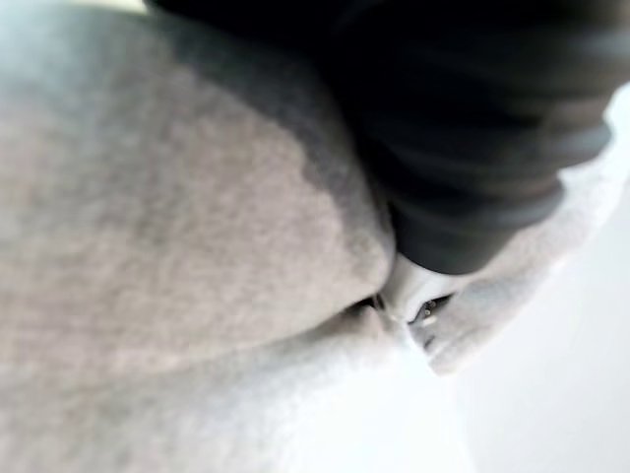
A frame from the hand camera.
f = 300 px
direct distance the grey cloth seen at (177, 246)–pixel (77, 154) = 20mm.
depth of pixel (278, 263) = 65mm.
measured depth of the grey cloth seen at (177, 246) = 55mm.
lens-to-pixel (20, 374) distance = 49mm.
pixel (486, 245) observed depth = 69mm.
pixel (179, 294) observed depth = 58mm.
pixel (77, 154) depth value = 46mm.
